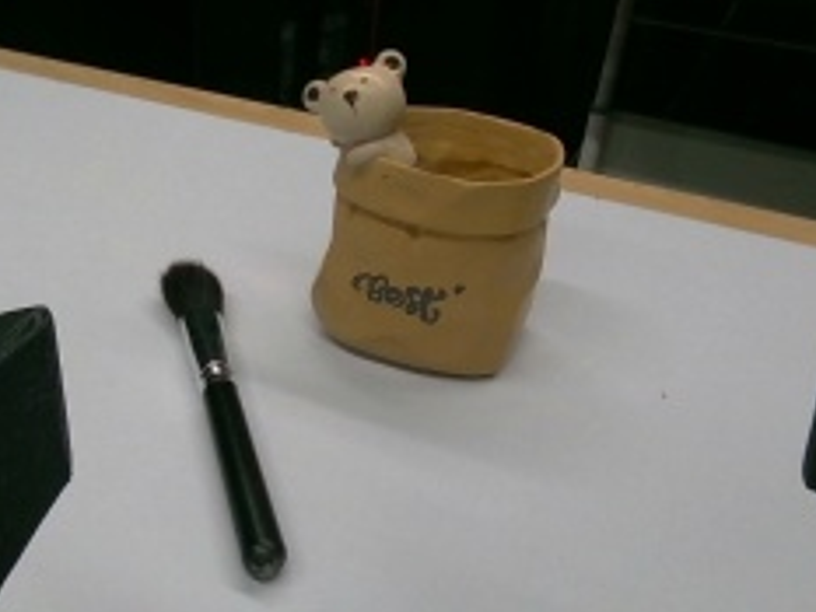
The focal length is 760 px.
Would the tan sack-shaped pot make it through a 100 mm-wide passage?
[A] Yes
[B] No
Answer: [A] Yes
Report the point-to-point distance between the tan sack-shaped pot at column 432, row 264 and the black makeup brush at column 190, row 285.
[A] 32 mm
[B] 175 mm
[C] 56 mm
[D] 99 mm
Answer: [D] 99 mm
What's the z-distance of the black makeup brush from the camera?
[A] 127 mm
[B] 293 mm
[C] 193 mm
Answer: [B] 293 mm
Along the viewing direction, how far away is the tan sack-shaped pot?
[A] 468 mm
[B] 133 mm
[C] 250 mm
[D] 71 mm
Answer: [C] 250 mm
